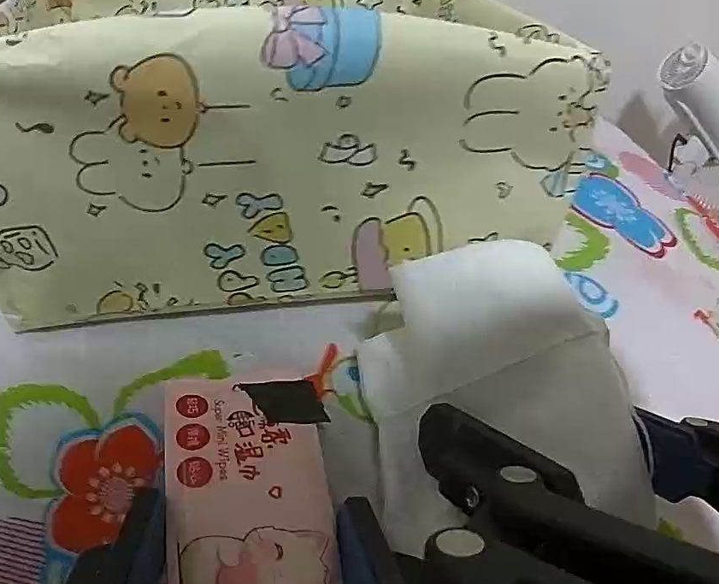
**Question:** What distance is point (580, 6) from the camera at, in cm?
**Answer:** 60.9 centimeters

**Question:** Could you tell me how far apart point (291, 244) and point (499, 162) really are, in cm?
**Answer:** 6.9 centimeters

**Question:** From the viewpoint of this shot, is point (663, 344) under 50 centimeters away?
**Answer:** yes

